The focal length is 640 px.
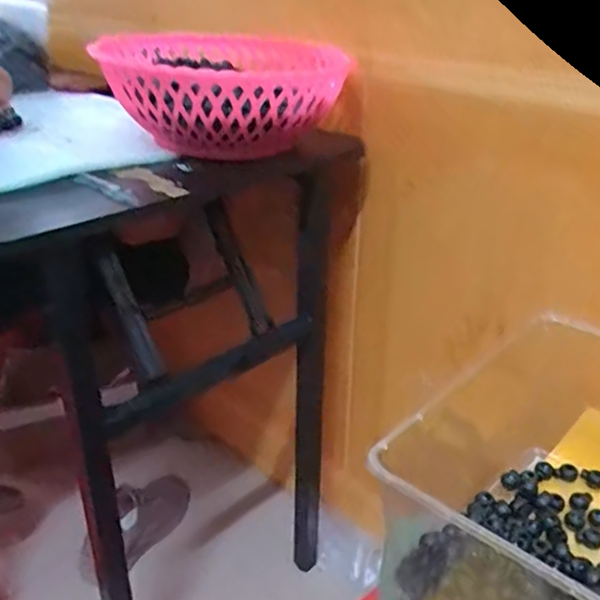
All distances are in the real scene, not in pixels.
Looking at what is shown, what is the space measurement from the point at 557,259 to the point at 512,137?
0.485 ft

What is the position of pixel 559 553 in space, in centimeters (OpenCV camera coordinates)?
(21.4, 21.0, 52.8)

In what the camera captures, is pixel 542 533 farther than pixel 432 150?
No

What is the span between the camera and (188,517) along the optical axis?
4.077 ft

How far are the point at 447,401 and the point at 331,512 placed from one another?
57.7 cm

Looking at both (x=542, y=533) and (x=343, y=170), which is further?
(x=343, y=170)

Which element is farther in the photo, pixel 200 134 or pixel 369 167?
pixel 369 167

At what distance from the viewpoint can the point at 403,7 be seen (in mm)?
759

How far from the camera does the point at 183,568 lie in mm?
1096

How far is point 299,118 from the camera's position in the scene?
28.73 inches

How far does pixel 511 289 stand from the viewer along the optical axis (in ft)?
2.559

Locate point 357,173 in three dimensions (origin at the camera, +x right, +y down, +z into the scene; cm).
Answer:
(7.8, -17.0, 85.8)

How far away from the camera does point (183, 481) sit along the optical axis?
1.201 meters

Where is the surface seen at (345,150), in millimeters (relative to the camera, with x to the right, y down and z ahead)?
(58, -190, 813)

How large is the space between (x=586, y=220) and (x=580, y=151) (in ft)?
0.247

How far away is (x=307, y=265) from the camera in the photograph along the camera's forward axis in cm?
92.9

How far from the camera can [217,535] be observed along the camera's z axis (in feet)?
3.729

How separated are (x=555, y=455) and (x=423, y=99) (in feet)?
1.423

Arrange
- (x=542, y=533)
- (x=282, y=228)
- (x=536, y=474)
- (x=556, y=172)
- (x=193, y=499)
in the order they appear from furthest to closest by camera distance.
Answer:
(x=193, y=499), (x=282, y=228), (x=556, y=172), (x=536, y=474), (x=542, y=533)

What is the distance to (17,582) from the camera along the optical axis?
38.10 inches

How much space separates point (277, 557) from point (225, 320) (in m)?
0.505

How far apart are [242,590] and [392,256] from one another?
634 millimetres

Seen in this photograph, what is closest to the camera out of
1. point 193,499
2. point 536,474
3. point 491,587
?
point 491,587
